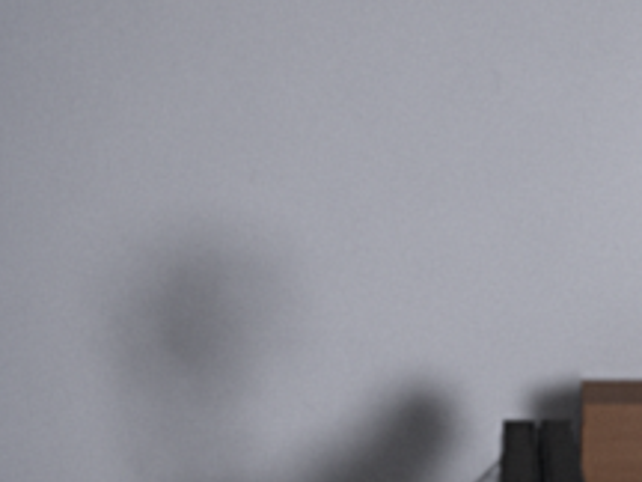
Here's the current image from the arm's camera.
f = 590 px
<question>Tell me the distance between the camera and the spot at pixel (40, 287). Give it in cm. Reply in plain English.</question>
<answer>The depth at the spot at pixel (40, 287) is 24.8 cm.</answer>
<question>Find the distance between the spot at pixel (185, 364) and the spot at pixel (25, 150). Give it in cm. Reply in plain English.</question>
<answer>Measured point to point, the spot at pixel (185, 364) and the spot at pixel (25, 150) are 13.0 cm apart.</answer>
<question>Depth-wise, which is further back, the spot at pixel (25, 150) or the spot at pixel (185, 364)? Reply in plain English.</question>
<answer>Of the spot at pixel (25, 150) and the spot at pixel (185, 364), the one with the larger depth is the spot at pixel (25, 150).</answer>
<question>Estimate, in the real 3D scene, the distance from the spot at pixel (40, 287) to the spot at pixel (536, 69). Give it in cm. Reply in plain English.</question>
<answer>distance from the spot at pixel (40, 287) to the spot at pixel (536, 69) is roughly 21.9 cm</answer>
<question>What's the range from the camera to the spot at pixel (417, 242)? Give it in cm. Reply in plain English.</question>
<answer>Measured from the camera, the spot at pixel (417, 242) is 18.0 cm away.</answer>
<question>What's the camera's distance to the spot at pixel (536, 69)? Give it in cm. Reply in plain English.</question>
<answer>Seen from the camera, the spot at pixel (536, 69) lies at a depth of 16.5 cm.</answer>
<question>Give the depth of the spot at pixel (367, 441) relative to the camera. Give it in cm. Reply in plain English.</question>
<answer>The distance from the camera to the spot at pixel (367, 441) is 18.8 cm.</answer>
